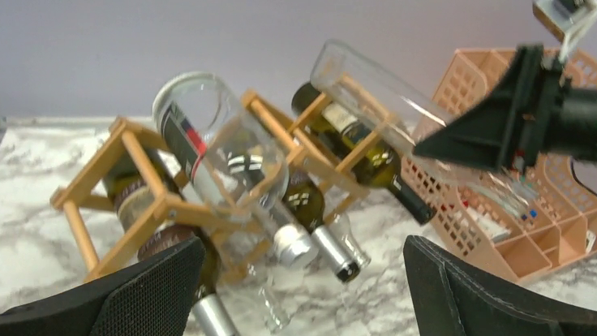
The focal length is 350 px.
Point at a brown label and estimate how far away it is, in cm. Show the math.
Pixel: (161, 237)
Opposite edges: (138, 251), (191, 226)
Apparent size = √((191 - 138)² + (251 - 226)²) = 59 px
Physical size ≈ 5.5 cm
Depth = focal length × physical size / apparent size = 350 × 5.5 / 59 = 32.6 cm
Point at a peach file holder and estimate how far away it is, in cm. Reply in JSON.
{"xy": [470, 72], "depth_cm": 54.0}
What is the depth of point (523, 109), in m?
0.270
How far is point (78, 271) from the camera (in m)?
0.489
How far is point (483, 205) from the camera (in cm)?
66.8
